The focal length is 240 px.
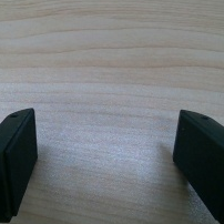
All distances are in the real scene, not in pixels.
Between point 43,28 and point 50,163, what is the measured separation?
0.09 meters

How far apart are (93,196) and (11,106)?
0.194 ft

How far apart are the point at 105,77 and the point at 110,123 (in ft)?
0.09

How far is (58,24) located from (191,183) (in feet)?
0.39

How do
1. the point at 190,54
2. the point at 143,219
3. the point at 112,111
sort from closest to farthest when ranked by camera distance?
the point at 143,219 → the point at 112,111 → the point at 190,54

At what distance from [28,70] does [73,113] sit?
0.123 ft

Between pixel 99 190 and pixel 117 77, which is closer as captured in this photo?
pixel 99 190

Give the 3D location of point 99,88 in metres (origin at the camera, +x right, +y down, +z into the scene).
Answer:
(-0.007, -0.012, 0.127)

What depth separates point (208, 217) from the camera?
0.10 metres

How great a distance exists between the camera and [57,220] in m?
0.09

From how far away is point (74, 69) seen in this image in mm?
132

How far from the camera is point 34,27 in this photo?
146mm

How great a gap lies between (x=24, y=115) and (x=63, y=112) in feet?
0.12

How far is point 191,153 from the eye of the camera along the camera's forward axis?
0.09 metres

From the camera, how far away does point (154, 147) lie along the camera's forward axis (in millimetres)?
114

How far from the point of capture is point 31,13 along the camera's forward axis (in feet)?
0.50

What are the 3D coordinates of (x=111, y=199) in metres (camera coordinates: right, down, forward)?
(0.000, 0.036, 0.100)

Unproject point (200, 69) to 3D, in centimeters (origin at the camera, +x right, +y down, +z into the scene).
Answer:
(4.9, -2.4, 14.1)

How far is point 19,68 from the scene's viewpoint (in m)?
0.13

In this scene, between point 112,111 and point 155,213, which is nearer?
point 155,213

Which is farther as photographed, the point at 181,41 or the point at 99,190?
the point at 181,41

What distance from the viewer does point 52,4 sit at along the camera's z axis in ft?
0.52

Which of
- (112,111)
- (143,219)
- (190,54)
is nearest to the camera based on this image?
(143,219)
